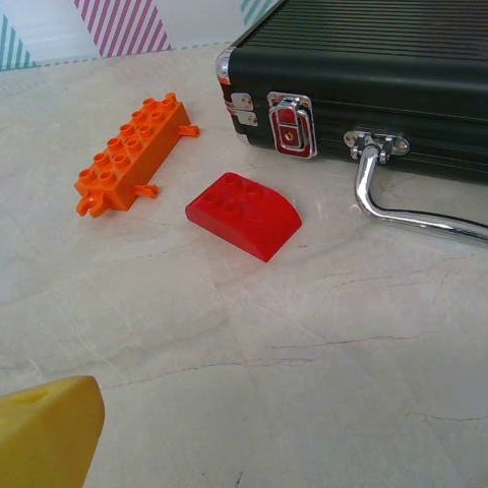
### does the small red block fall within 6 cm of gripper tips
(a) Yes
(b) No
(b) No

